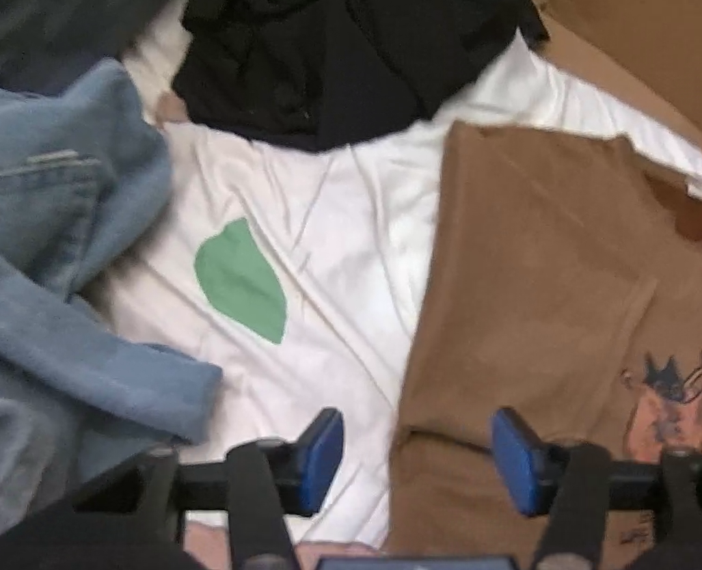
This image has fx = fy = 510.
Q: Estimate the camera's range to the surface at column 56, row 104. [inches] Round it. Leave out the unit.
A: 9
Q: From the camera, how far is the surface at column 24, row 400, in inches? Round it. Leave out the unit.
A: 8
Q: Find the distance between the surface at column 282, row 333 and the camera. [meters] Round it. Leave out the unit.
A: 0.30
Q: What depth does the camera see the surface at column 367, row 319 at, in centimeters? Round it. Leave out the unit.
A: 31
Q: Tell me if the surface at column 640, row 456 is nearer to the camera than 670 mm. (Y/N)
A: Y
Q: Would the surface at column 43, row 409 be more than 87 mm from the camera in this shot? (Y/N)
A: Y
